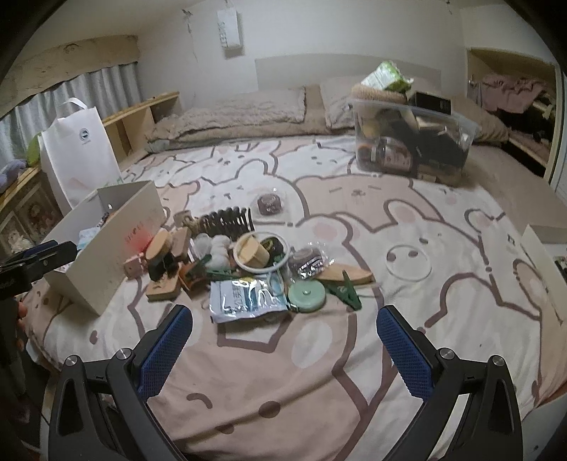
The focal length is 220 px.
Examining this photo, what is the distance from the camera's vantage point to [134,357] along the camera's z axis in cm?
6.0

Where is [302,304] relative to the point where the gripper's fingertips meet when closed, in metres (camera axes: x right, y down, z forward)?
(0.020, 0.040, 0.140)

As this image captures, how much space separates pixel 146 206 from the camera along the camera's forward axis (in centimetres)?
41.6

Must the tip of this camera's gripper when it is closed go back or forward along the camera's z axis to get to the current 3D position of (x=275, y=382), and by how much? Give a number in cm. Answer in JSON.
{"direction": "forward", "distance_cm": 7.2}

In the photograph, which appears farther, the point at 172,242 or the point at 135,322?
the point at 172,242

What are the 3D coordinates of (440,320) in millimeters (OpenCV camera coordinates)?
(204, 100, 222)

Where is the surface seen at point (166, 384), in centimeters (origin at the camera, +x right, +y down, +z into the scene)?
(-14.6, 17.1, 19.8)

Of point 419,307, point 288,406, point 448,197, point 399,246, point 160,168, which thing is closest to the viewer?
point 288,406

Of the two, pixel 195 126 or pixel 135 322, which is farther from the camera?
pixel 195 126

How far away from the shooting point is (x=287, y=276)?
300 mm

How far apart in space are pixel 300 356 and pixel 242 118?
0.97 metres

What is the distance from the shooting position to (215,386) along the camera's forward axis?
7.83 inches

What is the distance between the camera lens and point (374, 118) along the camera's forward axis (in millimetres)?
469

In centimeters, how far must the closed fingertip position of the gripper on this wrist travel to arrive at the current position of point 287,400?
13.4

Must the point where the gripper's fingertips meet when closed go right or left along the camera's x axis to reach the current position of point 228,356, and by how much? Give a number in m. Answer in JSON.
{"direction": "left", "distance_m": 0.069}

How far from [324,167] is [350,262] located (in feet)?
1.19

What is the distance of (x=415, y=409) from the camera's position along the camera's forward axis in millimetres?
147

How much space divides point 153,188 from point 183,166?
1.181 ft

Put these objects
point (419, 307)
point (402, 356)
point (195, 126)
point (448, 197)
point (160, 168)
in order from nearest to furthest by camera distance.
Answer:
point (402, 356)
point (419, 307)
point (448, 197)
point (160, 168)
point (195, 126)

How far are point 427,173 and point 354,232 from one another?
1.115 feet

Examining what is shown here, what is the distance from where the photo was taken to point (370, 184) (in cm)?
50.4

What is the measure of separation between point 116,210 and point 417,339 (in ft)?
2.36

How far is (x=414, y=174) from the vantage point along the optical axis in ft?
1.66

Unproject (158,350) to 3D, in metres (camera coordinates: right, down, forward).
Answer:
(-0.051, 0.043, 0.070)

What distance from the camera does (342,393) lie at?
181 mm

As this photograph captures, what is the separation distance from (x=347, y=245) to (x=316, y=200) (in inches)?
6.06
